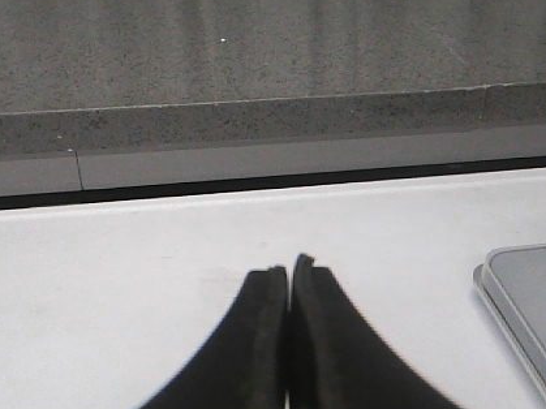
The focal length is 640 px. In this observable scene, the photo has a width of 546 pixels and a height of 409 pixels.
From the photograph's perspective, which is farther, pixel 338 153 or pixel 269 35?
pixel 269 35

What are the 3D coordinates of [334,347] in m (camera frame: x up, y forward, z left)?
(-0.020, 0.090, -0.008)

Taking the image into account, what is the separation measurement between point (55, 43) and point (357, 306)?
1.408 ft

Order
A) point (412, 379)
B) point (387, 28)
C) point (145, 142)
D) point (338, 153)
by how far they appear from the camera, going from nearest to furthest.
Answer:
point (412, 379)
point (145, 142)
point (338, 153)
point (387, 28)

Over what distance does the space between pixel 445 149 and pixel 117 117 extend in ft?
1.01

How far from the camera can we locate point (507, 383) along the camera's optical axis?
16.46 inches

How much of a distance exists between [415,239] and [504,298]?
12.1 cm

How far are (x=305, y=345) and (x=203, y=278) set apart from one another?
412mm

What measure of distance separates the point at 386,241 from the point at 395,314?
86mm

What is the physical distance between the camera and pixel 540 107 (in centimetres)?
59.1

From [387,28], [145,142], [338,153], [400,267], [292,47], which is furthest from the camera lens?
[387,28]

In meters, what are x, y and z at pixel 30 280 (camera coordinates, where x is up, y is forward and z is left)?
(-0.058, 0.505, 0.187)

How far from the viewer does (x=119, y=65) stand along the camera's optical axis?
0.62 metres

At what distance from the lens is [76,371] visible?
43.1cm

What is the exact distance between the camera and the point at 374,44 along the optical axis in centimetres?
66.4

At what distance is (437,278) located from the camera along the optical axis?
0.50 metres

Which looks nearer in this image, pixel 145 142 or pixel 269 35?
pixel 145 142

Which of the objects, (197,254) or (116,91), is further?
(116,91)

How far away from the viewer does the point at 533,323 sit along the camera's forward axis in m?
0.41

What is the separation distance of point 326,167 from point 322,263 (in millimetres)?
123

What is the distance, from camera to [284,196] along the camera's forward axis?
599 mm

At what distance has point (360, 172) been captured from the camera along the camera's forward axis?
61.9 cm

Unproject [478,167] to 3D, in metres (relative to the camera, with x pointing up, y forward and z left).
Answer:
(0.037, 0.636, -0.206)
